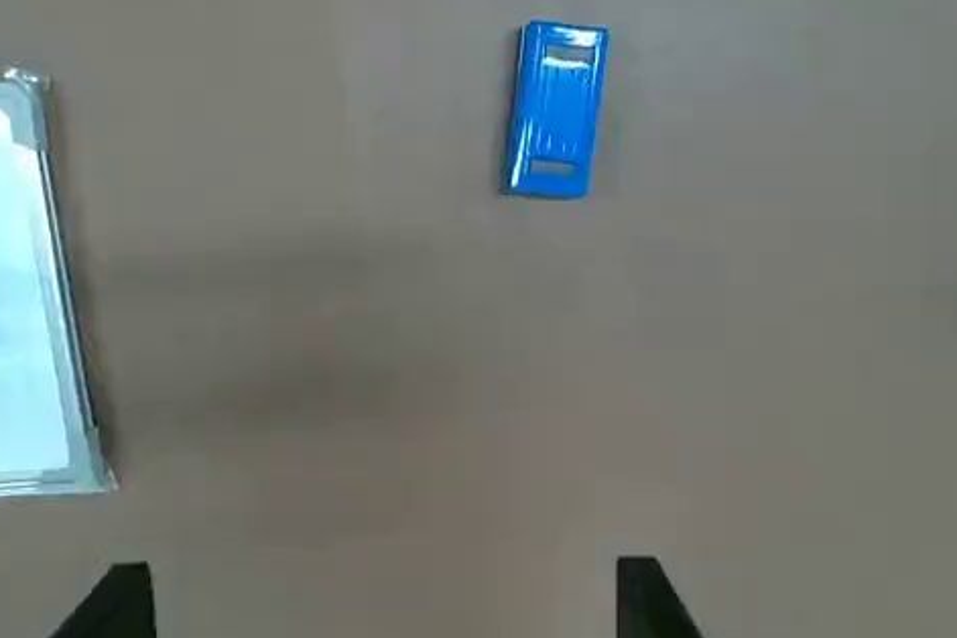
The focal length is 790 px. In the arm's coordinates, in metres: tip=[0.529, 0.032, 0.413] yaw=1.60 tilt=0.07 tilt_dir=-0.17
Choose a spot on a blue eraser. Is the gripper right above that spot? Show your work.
Blue eraser: at (561, 55)
Where the gripper would land: (433, 257)
Error right in the picture ≈ 0.083 m
Error up in the picture ≈ 0.134 m
Picture right, in the arm's axes = (cos(yaw), sin(yaw)) = (cos(1.60), sin(1.60)) = (-0.029, 1.000)
Picture up, in the arm's axes = (-sin(yaw), cos(yaw)) = (-1.000, -0.029)
Move = error right × picture right + error up × picture up = 0.083 × (-0.029, 1.000) + 0.134 × (-1.000, -0.029) = (-0.136, 0.079) m
New position = tip + move = (0.529, 0.032) + (-0.136, 0.079) = (0.393, 0.111) m
Distance to move = √((-0.136)² + 0.079²) = 0.157 m
Lined up (within 0.02 m)? 0.157 ≥ 0.02, so no
